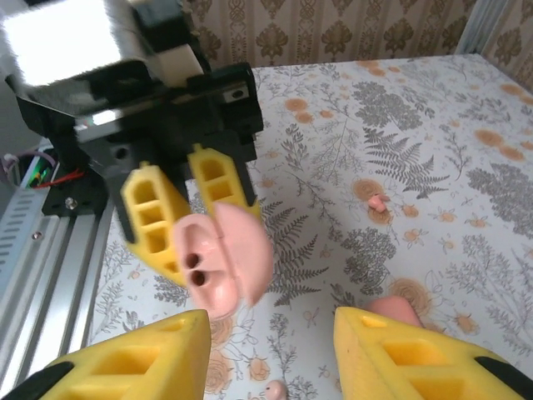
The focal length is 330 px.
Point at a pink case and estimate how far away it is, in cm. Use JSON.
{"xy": [226, 253], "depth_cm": 14.3}
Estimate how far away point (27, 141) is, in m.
0.487
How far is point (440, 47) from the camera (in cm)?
75.4
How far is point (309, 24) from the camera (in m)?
0.672
